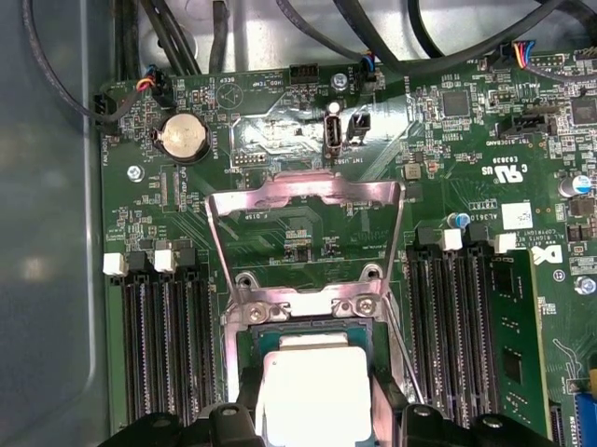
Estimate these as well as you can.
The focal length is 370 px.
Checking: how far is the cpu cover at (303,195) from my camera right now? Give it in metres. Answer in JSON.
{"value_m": 0.164}
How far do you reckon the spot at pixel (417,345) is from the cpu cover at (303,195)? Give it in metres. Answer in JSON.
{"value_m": 0.081}
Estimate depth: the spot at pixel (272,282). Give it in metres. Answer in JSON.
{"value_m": 0.162}
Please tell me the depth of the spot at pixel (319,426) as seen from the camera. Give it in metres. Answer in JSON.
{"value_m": 0.150}
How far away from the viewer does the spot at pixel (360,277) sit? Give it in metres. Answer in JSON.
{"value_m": 0.161}
